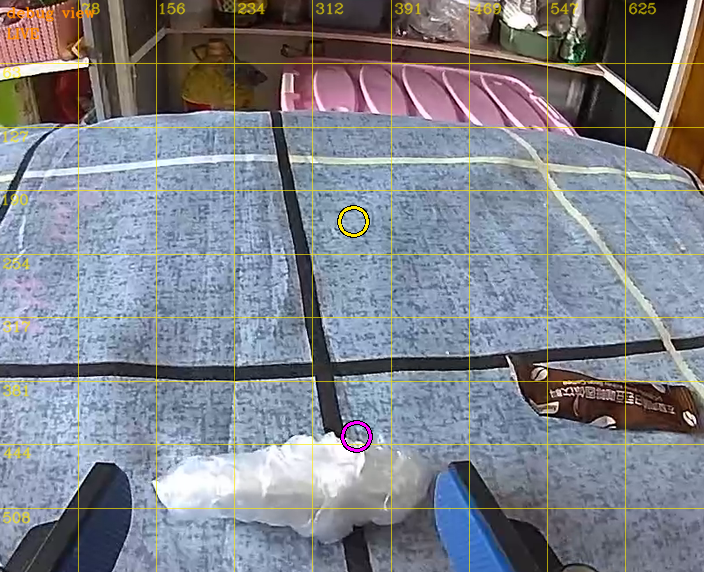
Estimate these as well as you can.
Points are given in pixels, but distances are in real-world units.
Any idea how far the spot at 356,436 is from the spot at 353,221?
12.5 cm.
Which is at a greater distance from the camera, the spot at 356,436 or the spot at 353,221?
The spot at 353,221.
